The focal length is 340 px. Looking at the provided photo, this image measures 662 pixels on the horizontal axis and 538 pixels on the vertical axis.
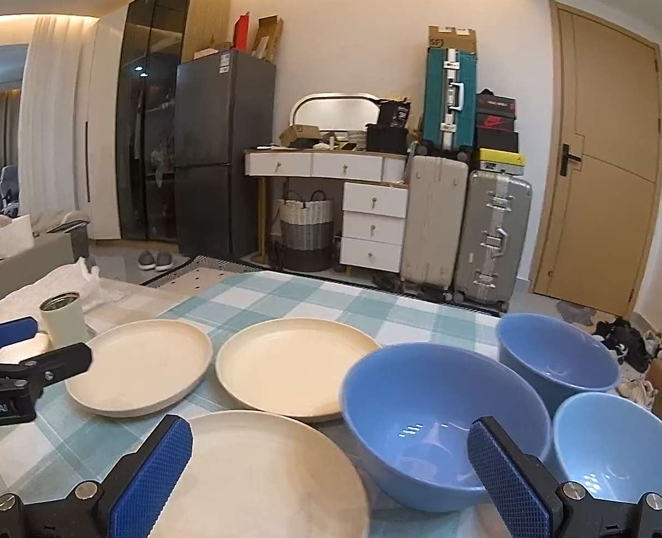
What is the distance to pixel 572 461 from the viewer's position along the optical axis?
200 mm

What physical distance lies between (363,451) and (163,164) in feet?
8.477

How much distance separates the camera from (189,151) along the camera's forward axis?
202.2 centimetres

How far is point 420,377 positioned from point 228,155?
1.976 metres

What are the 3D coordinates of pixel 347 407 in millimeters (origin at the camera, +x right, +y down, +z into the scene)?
(12, 96, 220)

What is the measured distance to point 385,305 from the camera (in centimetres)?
58.0

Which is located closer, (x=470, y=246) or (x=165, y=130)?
(x=470, y=246)

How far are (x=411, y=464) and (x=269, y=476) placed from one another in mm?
119

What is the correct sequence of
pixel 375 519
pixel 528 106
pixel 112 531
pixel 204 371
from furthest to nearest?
pixel 528 106 > pixel 204 371 > pixel 375 519 > pixel 112 531

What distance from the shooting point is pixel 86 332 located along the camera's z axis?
0.501 metres

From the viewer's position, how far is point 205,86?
72.63 inches

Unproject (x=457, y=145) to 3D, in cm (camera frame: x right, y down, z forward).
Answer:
(65.3, -67.0, 159.6)

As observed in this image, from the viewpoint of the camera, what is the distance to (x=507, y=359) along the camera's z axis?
292 millimetres

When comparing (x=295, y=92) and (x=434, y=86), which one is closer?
(x=434, y=86)

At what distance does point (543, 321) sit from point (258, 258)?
6.631 feet

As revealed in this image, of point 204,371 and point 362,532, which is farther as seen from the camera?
point 204,371

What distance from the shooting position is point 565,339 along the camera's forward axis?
351 mm

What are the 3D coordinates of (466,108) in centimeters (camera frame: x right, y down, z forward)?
(69.4, -86.8, 152.1)

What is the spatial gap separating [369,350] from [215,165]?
193.0 cm

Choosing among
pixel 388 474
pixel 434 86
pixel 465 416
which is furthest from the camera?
pixel 434 86

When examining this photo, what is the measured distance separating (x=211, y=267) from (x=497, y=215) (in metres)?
1.711

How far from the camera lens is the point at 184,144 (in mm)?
2019

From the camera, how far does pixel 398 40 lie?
182.1 centimetres
